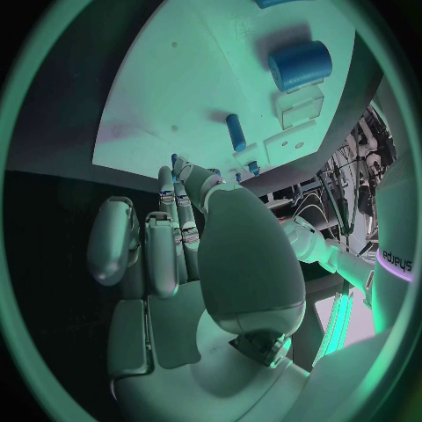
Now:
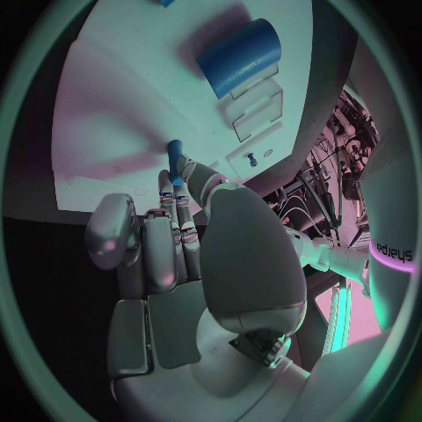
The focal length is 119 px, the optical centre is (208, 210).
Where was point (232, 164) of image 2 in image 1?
[267, 149]
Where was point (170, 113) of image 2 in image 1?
[235, 90]
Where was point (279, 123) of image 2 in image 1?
[313, 121]
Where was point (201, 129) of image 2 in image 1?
[254, 111]
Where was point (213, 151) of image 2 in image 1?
[256, 132]
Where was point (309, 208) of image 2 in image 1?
[325, 209]
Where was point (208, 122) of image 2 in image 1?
[261, 106]
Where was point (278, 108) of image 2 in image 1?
[316, 109]
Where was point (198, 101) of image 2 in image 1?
[259, 87]
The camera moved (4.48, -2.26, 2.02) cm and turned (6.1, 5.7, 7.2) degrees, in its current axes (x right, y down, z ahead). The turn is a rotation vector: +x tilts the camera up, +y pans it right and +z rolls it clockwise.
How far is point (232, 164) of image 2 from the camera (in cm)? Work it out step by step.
Match in image 1: (267, 149)
Lens distortion: too large to triangulate
Depth ≈ 22.3 cm
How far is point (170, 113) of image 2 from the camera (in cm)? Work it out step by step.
Match in image 1: (235, 90)
Lens distortion: too large to triangulate
Depth ≈ 10.3 cm
